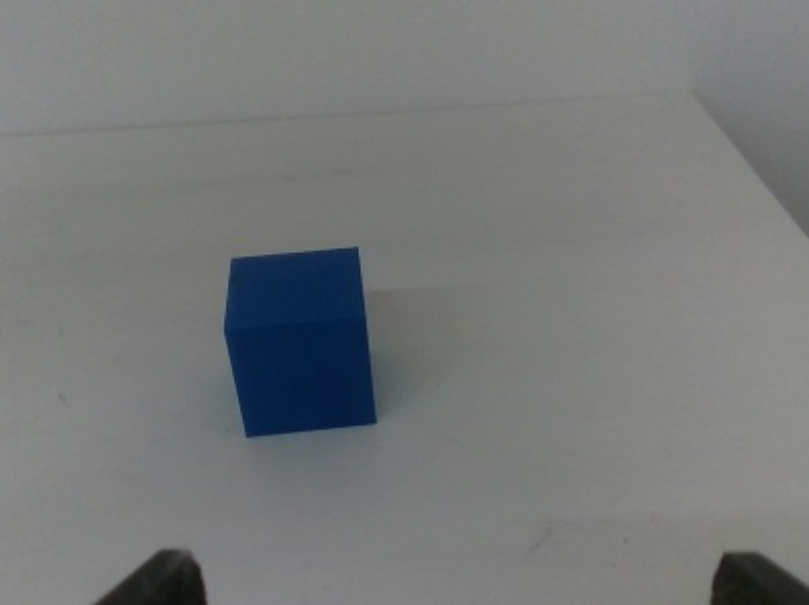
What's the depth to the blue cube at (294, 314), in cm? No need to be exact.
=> 33 centimetres
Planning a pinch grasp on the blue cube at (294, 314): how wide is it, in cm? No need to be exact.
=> 5 centimetres
